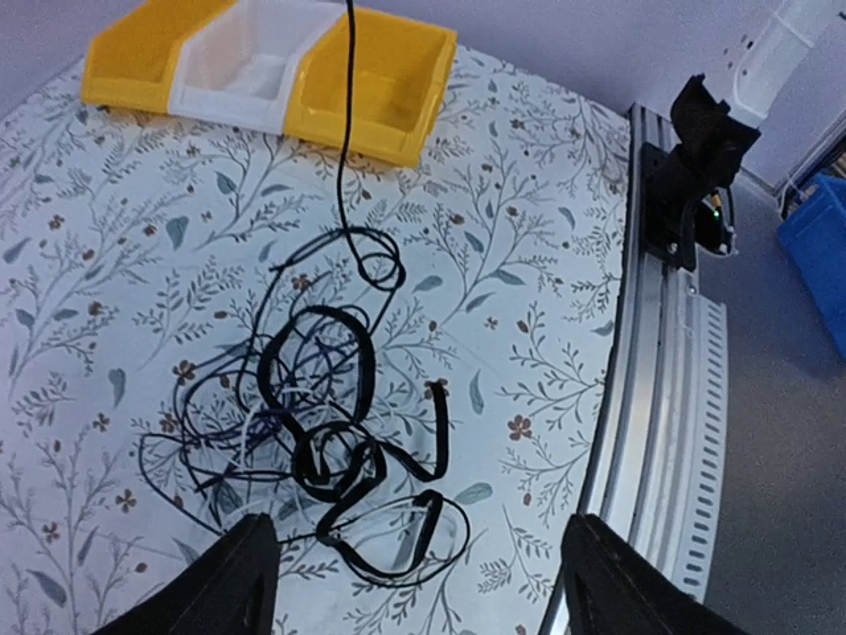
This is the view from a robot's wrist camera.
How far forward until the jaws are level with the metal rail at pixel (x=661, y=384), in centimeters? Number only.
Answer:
21.5
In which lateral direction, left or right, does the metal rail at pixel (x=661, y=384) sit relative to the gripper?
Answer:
right
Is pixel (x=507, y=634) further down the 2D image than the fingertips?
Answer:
yes
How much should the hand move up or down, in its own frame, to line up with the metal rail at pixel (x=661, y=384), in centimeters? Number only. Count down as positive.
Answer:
11.1
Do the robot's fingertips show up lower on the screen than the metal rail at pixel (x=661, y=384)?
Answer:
yes
